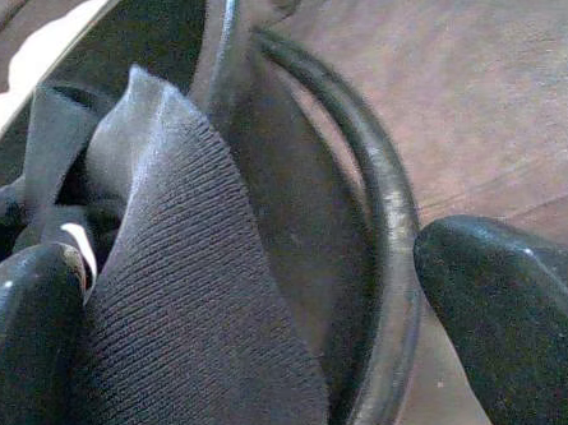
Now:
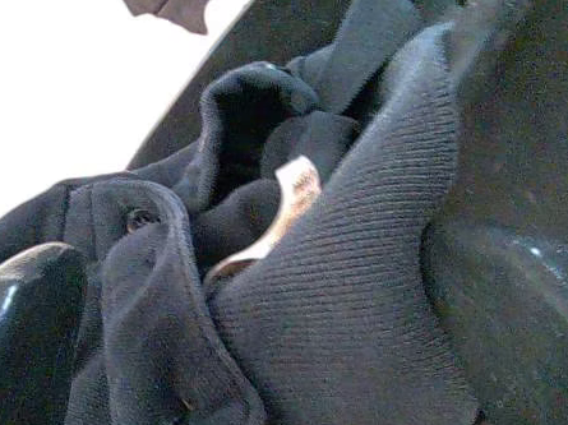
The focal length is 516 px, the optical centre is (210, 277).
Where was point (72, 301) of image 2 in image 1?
on the gripper
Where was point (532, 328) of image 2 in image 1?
on the gripper
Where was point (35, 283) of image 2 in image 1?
on the gripper
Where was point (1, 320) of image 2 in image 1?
on the gripper
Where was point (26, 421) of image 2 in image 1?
on the gripper
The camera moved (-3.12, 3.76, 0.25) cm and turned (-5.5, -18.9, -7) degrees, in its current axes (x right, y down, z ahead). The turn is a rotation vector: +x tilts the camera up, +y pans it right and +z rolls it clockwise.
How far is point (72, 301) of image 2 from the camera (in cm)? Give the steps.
Match in image 1: it moves with the camera, so can't triangulate
Depth ~ 9.2 cm
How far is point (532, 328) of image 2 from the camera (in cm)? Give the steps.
Match in image 1: it moves with the camera, so can't triangulate
Depth ~ 7.0 cm
